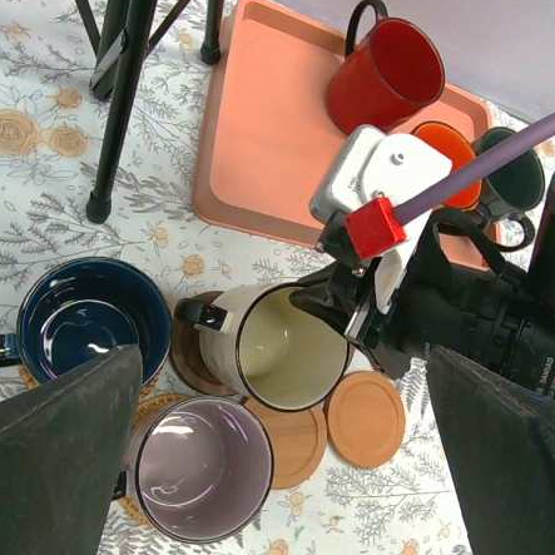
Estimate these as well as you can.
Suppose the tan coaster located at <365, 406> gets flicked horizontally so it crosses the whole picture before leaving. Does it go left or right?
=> left
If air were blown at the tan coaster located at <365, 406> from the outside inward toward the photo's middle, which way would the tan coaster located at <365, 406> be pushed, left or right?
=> left
